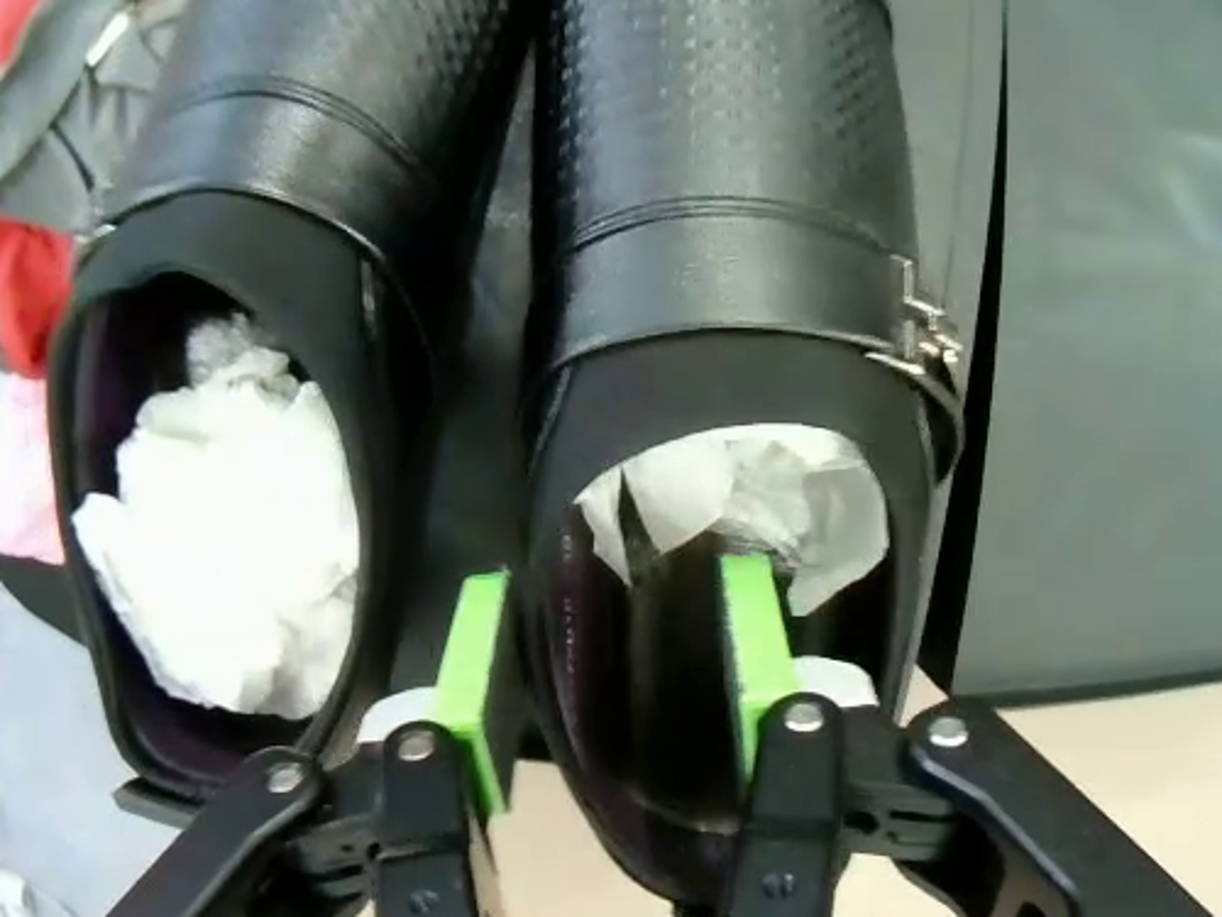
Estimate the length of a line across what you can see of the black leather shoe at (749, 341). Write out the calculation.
Physical size ≈ 7.2 cm
Endpoints: (529, 337), (934, 345)
Size in pixels = √((934 − 529)² + (345 − 337)²) = 405 px
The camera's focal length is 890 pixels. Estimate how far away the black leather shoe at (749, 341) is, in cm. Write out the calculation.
Depth = focal length × physical size ÷ size in pixels = 890 × 7.2 ÷ 405 = 15.8 cm
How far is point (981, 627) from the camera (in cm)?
24.0
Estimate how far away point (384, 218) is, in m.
0.151
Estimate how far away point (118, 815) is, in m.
1.112
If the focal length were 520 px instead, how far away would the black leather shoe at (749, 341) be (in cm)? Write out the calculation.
Depth = focal length × physical size ÷ size in pixels = 520 × 7.2 ÷ 405 = 9.2 cm
